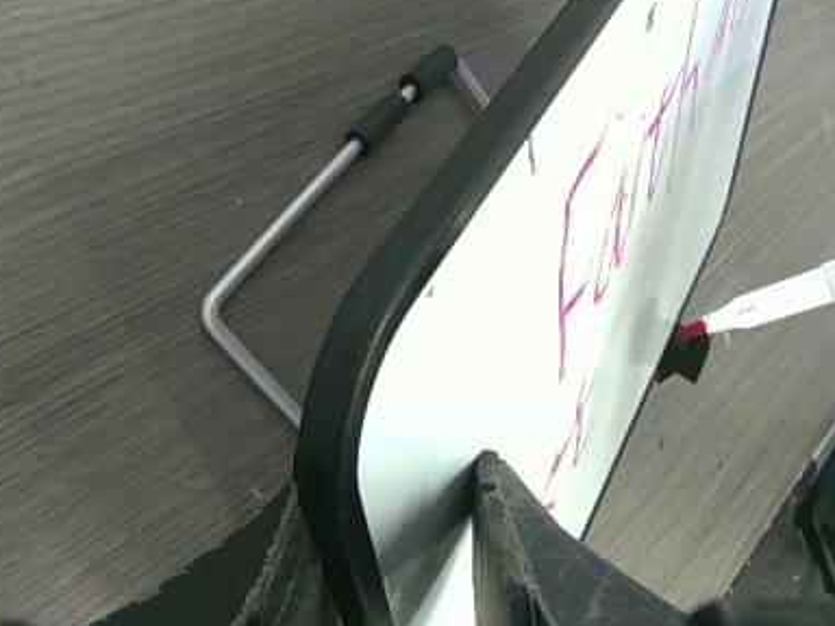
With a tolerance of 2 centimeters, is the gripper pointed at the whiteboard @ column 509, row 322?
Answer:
no
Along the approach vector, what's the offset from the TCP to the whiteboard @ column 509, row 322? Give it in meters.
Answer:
0.011
